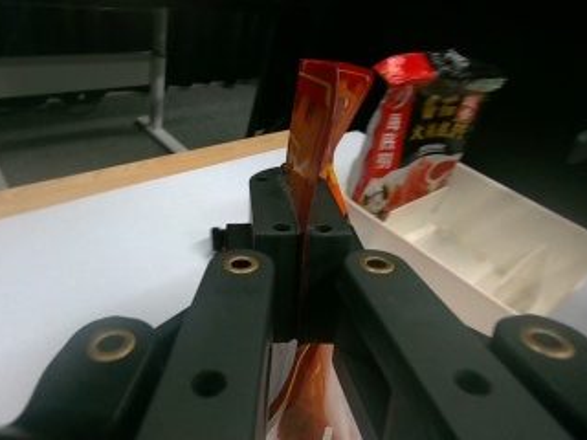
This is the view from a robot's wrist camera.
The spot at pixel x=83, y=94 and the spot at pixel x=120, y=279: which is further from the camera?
the spot at pixel x=83, y=94
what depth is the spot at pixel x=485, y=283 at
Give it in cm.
Looks like 46.6cm.
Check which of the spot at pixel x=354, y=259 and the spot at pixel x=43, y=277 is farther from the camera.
It would be the spot at pixel x=43, y=277.
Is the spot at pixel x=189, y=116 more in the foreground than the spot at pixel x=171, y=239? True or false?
false
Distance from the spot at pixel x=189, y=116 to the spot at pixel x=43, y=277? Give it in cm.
~203.4cm
